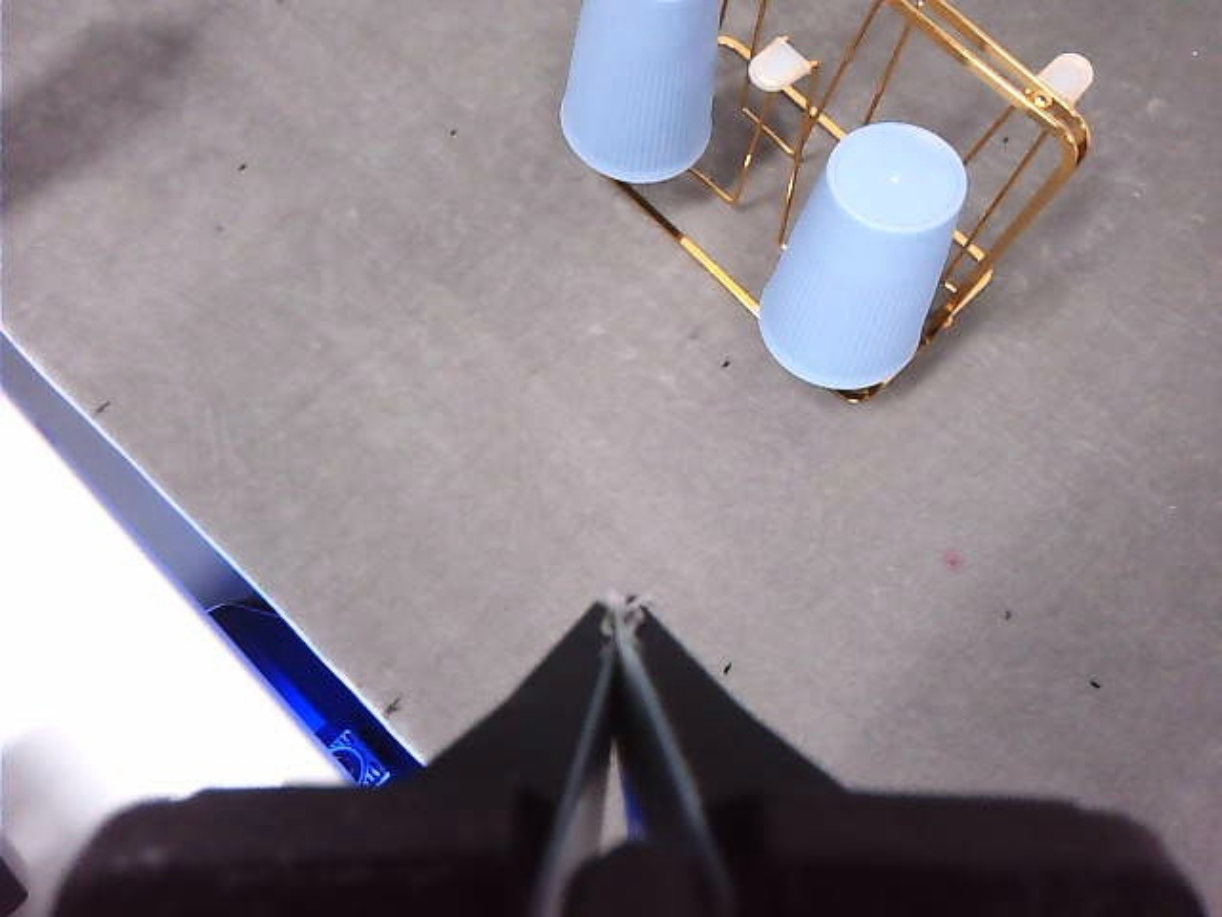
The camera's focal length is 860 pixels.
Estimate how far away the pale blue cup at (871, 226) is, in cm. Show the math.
Actual size ≈ 12.5 cm
Edge pixels: (818, 385), (905, 125)
Size in pixels = √((905 − 818)² + (385 − 125)²) = 274 px
Distance = focal length × actual size ÷ size in pixels = 860 × 12.5 ÷ 274 = 39.2 cm
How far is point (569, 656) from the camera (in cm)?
10.7
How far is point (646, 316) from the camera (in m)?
0.48
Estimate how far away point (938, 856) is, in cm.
5.4
